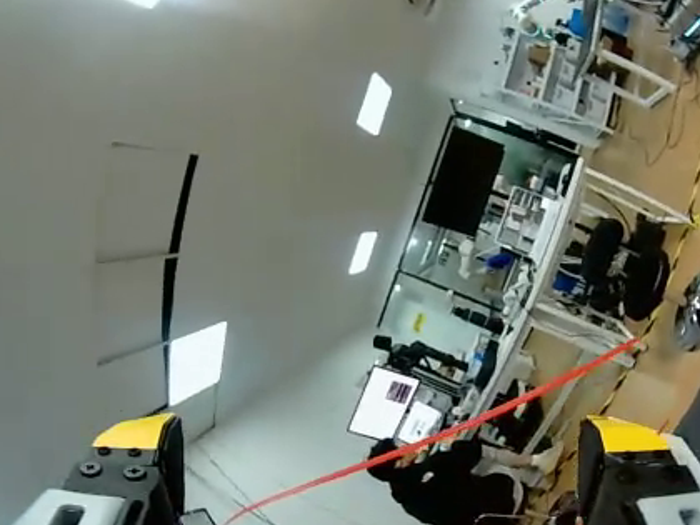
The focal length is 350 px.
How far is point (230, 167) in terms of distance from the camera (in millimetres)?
2108

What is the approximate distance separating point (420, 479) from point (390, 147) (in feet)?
11.919

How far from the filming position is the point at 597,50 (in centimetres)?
168.2

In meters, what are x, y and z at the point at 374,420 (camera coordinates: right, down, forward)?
(0.161, 1.165, 2.403)

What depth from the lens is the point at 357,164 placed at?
3.580 m

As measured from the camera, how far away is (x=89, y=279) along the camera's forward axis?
4.661 feet

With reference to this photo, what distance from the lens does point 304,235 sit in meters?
3.257

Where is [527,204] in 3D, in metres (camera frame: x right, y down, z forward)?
(0.987, -0.334, 1.773)

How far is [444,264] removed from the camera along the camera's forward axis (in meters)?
4.965

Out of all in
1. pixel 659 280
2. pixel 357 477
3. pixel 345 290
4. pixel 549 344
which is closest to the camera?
pixel 659 280

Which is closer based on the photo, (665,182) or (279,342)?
(665,182)

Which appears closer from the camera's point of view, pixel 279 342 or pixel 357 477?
pixel 357 477

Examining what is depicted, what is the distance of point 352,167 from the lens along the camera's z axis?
352.6cm

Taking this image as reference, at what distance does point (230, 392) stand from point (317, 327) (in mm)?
1517

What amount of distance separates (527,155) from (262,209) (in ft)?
14.285

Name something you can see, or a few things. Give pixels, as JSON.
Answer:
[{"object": "red tape", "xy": [507, 405]}]

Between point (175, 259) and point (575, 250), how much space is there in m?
3.219

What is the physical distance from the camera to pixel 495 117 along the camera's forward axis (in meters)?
4.867
